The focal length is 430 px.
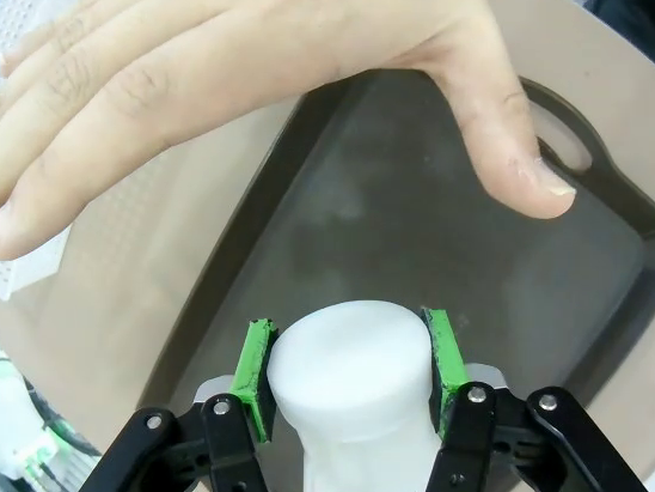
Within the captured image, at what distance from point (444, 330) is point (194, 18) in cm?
12.2

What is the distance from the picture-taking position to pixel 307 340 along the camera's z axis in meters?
0.14

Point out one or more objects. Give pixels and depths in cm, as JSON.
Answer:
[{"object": "tray", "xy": [440, 246], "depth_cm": 29.1}]

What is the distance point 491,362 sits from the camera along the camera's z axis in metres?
0.29

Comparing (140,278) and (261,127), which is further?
(140,278)

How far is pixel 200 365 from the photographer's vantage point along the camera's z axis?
34.4cm

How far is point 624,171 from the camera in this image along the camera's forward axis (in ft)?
0.85

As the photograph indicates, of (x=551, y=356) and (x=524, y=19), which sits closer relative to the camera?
(x=524, y=19)

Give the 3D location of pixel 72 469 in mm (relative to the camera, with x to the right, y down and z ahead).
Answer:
(-451, 391, 595)

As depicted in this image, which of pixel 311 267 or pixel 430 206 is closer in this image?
pixel 430 206

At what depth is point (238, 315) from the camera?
1.081 feet

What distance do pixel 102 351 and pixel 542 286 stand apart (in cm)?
38.8

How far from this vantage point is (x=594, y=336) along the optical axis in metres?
0.27

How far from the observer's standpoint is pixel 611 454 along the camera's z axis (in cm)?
7.5

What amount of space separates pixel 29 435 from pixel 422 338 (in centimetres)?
72.2

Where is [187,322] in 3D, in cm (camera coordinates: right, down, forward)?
(-10.9, 5.9, 32.1)

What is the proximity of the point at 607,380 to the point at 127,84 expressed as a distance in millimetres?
319

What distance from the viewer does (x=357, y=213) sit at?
300mm
